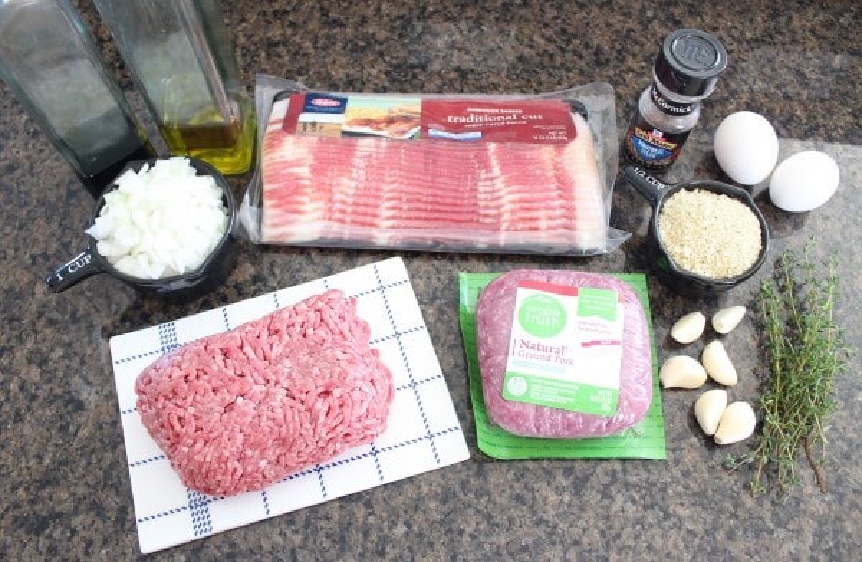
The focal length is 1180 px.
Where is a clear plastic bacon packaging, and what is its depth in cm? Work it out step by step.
Position in the image: (433, 170)
Edges: (257, 167), (614, 173)
Apparent span = sqrt((614 - 257)^2 + (173 - 167)^2) = 357 px
Physical span: about 27.7 cm
Depth = focal length * physical span / apparent span = 1180 * 27.7 / 357 = 91.6 cm
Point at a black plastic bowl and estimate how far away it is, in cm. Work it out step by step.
Position in the image: (164, 285)
Edges: (45, 281), (233, 235)
Apparent span = sqrt((233 - 45)^2 + (281 - 235)^2) = 194 px
Physical span: about 13.8 cm
Depth = focal length * physical span / apparent span = 1180 * 13.8 / 194 = 83.9 cm
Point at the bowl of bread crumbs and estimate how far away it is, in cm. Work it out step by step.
Position in the image: (703, 233)
Edges: (624, 173), (754, 272)
Apparent span = sqrt((754 - 624)^2 + (272 - 173)^2) = 163 px
Physical span: about 12.1 cm
Depth = focal length * physical span / apparent span = 1180 * 12.1 / 163 = 87.6 cm
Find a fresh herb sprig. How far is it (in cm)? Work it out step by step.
Position in the image: (796, 371)
Edges: (782, 492), (810, 242)
Apparent span = sqrt((810 - 782)^2 + (492 - 242)^2) = 252 px
Physical span: about 18.0 cm
Depth = focal length * physical span / apparent span = 1180 * 18.0 / 252 = 84.3 cm
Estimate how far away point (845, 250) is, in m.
0.92
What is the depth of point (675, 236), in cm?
86.6
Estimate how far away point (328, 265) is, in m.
0.90
